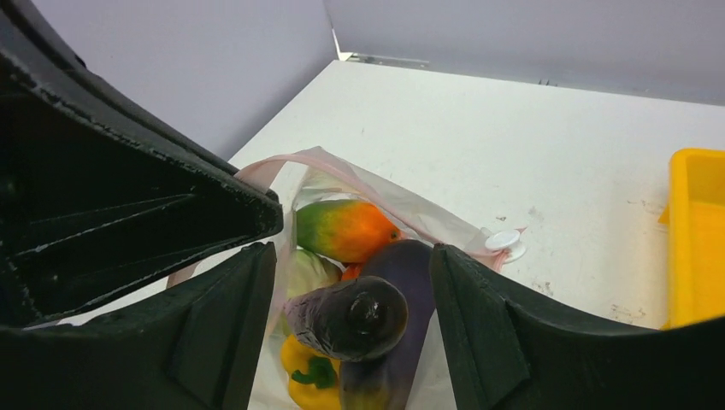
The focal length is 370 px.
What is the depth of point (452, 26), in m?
0.655
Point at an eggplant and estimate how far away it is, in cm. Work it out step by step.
Position in the image: (345, 318)
Opposite edges: (338, 282), (359, 360)
Size in the image = sqrt((359 - 338)^2 + (360 - 282)^2) = 81 px
Physical size ≈ 4.1 cm
Distance from the camera = focal length * physical size / size in the image = 370 * 4.1 / 81 = 18.7 cm
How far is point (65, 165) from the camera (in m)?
0.098
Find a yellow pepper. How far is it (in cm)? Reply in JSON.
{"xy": [310, 367], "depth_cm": 28.4}
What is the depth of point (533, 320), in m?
0.070
